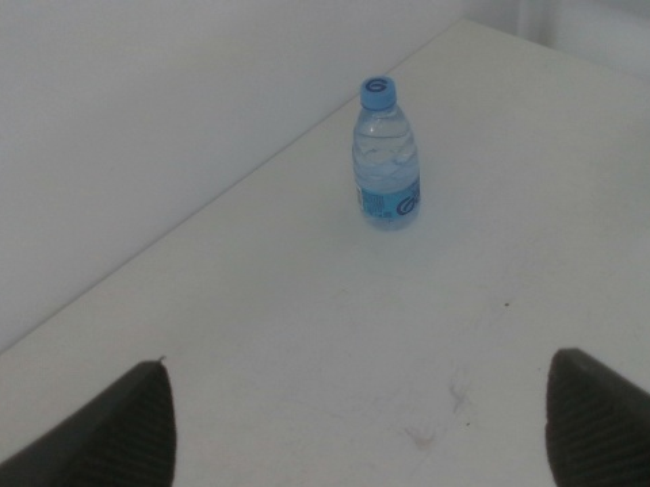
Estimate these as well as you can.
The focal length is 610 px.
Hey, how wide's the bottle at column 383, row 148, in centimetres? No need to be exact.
6 cm
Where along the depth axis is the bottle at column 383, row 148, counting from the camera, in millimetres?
558 mm
